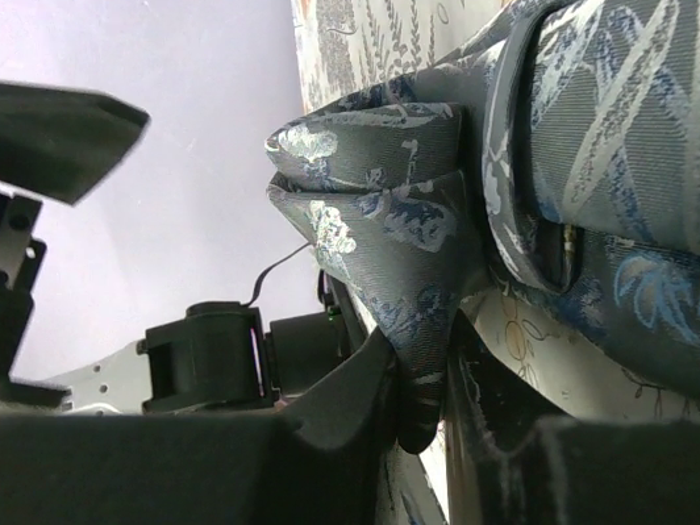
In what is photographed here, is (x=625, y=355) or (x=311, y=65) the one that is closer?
(x=625, y=355)

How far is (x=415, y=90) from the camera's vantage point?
135 millimetres

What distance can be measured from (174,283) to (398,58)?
0.598m

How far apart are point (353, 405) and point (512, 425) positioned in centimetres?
2.3

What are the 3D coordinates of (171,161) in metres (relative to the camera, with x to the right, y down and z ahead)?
(-0.206, -0.120, 0.701)

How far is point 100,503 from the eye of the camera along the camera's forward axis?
33 millimetres

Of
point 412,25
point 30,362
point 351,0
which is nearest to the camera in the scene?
point 412,25

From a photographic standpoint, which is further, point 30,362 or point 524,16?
point 30,362

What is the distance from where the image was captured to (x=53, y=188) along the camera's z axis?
0.191 meters

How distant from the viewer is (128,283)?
751mm

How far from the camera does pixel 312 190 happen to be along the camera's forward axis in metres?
0.121

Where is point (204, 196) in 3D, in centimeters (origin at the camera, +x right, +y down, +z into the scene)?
(-17.4, -8.1, 72.6)

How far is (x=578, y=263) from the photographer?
0.304ft

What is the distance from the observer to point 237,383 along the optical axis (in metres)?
0.432

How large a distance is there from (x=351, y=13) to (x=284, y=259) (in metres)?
0.494

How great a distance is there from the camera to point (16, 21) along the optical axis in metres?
0.616

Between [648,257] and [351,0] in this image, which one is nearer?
[648,257]

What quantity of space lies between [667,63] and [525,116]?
0.097 ft

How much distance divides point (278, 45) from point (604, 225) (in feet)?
2.121

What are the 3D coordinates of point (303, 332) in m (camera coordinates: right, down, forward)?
(-0.035, 0.055, 0.463)

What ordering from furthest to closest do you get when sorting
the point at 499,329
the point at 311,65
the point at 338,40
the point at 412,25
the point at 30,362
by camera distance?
the point at 30,362 > the point at 311,65 > the point at 338,40 > the point at 412,25 > the point at 499,329

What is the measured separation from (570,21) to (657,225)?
0.034m

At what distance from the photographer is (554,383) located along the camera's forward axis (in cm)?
13.1
